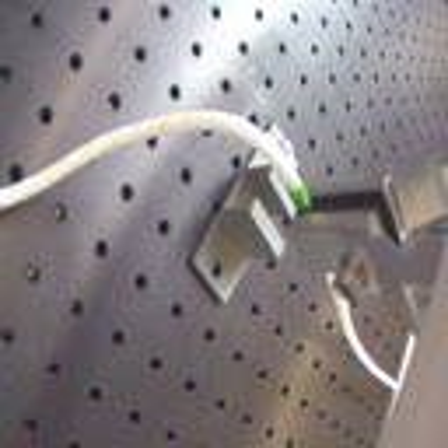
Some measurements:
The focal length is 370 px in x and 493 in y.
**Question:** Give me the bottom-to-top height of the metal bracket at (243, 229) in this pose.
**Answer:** It's 1.2 inches tall.

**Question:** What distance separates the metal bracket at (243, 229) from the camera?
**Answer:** Close to 8.1 inches.

